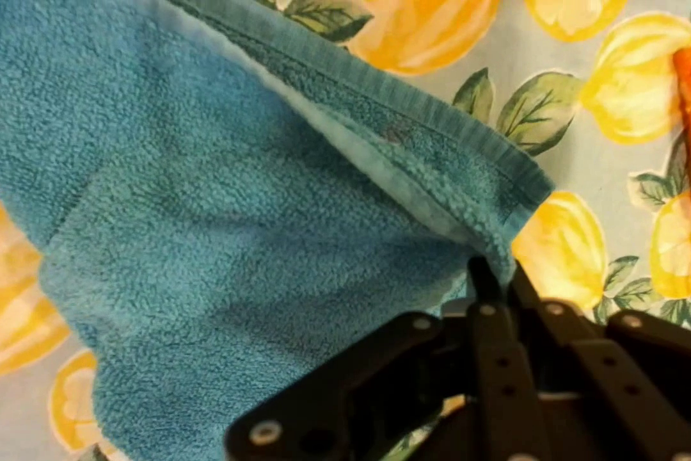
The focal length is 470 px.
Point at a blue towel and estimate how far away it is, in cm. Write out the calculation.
Pixel: (224, 269)
Opposite edges: (22, 230), (519, 230)
Size in the image = 519 - 22 = 497 px
True size ≈ 21.1 cm
Distance = focal length × true size / size in the image = 470 × 21.1 / 497 = 20.0 cm
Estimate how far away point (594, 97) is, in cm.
25.1
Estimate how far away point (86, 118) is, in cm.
16.7
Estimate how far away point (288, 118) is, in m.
0.181
